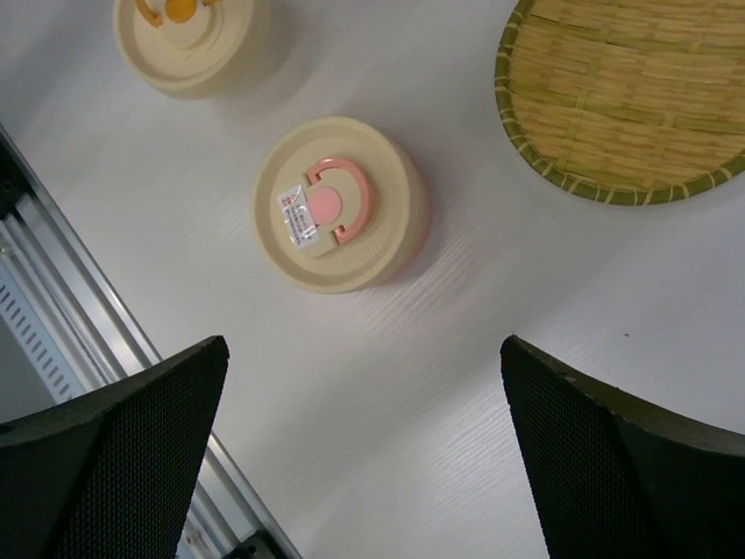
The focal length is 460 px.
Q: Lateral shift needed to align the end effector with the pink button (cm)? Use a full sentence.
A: The side offset from the fingertips to the pink button works out to 2.7 centimeters left.
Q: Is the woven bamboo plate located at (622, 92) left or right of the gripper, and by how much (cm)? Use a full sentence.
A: The sideways correction needed to align the end effector with the woven bamboo plate is 16.9 centimeters right.
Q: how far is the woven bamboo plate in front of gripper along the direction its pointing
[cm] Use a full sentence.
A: Counting only the direction the gripper points, the woven bamboo plate is ahead of the jaw tips by 20.7 centimeters.
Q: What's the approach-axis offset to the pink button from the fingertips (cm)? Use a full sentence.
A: Ignoring sideways offset, the pink button is ahead of the fingertips along the tool axis by 14.8 centimeters.
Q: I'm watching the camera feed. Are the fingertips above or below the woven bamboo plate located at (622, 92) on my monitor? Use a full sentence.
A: The fingertips appear below the woven bamboo plate located at (622, 92) in the photo.
